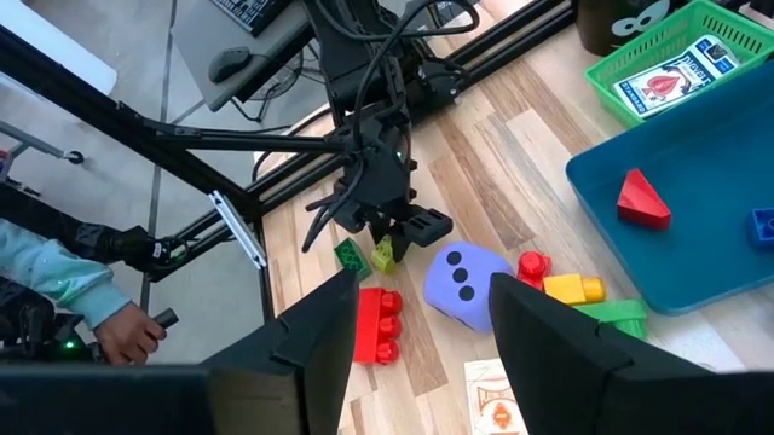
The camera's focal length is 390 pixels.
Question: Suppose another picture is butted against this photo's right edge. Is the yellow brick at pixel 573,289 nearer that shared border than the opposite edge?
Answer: yes

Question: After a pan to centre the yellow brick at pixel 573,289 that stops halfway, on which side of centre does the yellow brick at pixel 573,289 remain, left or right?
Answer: right

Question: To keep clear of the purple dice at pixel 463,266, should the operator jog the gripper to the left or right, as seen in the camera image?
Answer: left

